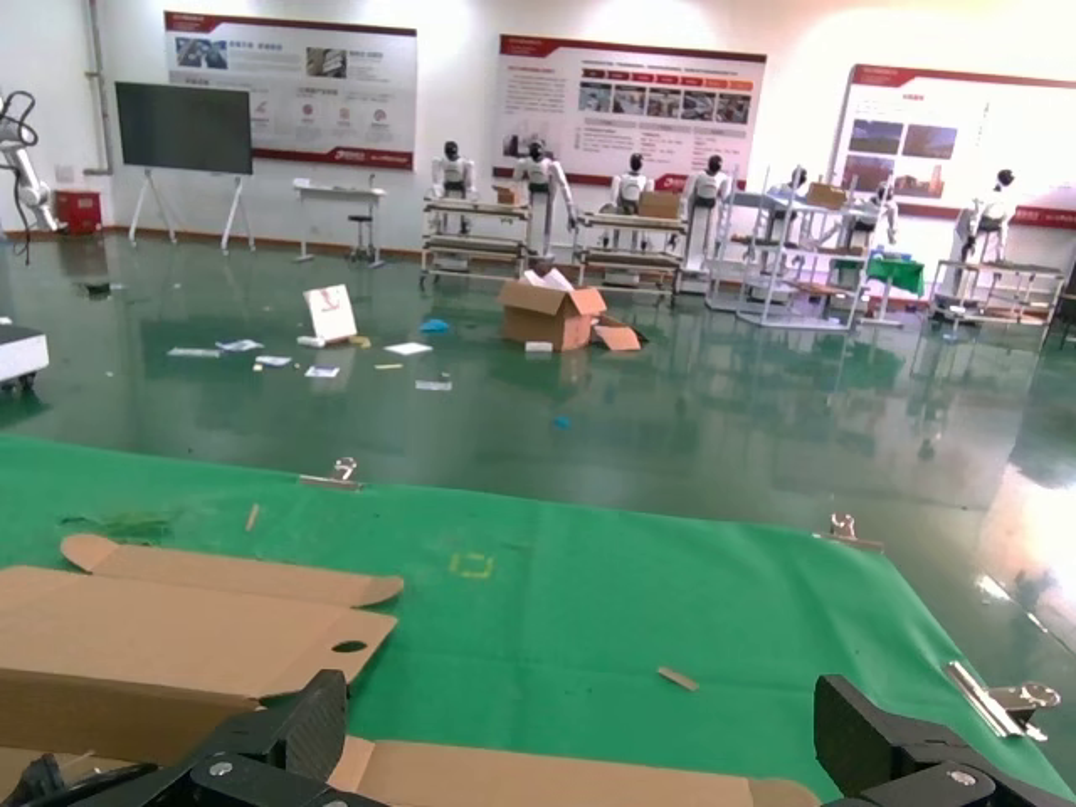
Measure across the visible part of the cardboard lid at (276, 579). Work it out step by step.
True size ≈ 29.9 cm
Endpoints: (63, 550), (393, 596)
Size in the image = sqrt((393 - 63)^2 + (596 - 550)^2) = 333 px
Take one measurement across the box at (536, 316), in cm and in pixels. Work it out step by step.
True size ≈ 56.8 cm
Endpoints: (505, 313), (590, 321)
Size in the image = sqrt((590 - 505)^2 + (321 - 313)^2) = 85 px
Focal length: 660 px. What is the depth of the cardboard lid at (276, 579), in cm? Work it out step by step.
Distance from the camera = focal length * true size / size in the image = 660 * 29.9 / 333 = 59.3 cm
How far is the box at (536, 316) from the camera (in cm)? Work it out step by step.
Distance from the camera = focal length * true size / size in the image = 660 * 56.8 / 85 = 441.0 cm
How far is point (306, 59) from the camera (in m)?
5.560
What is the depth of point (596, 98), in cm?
548.6
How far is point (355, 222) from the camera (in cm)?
597.2
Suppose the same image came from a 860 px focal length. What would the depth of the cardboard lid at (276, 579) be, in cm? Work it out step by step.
Distance from the camera = focal length * true size / size in the image = 860 * 29.9 / 333 = 77.2 cm
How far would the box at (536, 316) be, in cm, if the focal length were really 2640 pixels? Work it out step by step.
Distance from the camera = focal length * true size / size in the image = 2640 * 56.8 / 85 = 1764.1 cm
